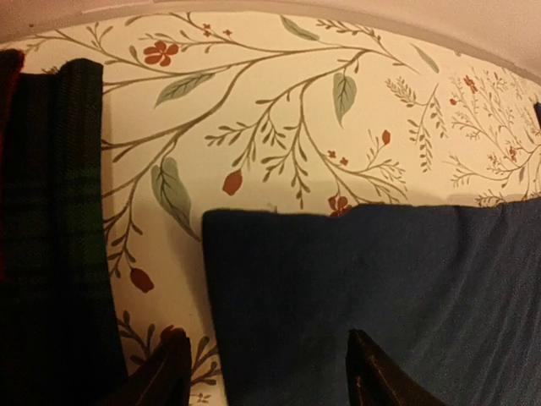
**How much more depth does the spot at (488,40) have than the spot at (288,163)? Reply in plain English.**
Roughly 4.3 inches farther from the camera.

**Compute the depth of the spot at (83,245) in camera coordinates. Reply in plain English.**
Around 2.9 inches.

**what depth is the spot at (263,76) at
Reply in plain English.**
5.1 inches or so.

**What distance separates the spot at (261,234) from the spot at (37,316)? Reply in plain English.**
Somewhere around 3.4 inches.

